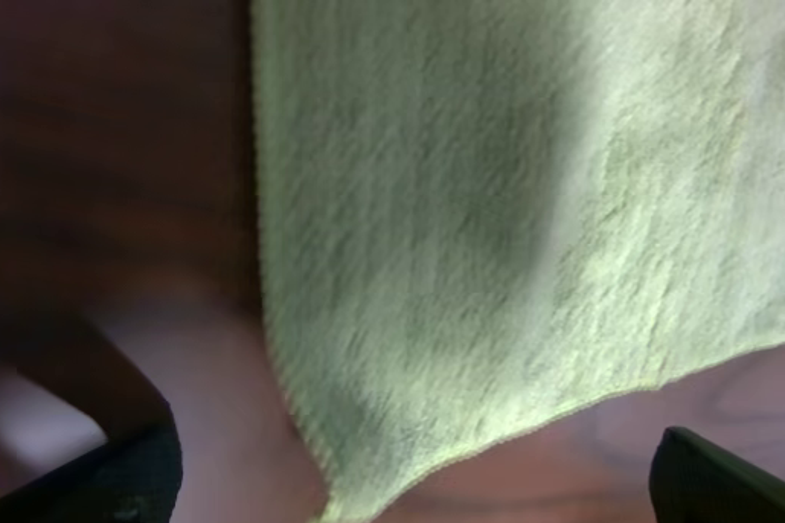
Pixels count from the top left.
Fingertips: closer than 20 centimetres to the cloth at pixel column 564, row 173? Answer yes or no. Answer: Yes
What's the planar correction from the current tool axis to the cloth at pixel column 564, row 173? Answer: Right by 4.3 centimetres and up by 3.8 centimetres
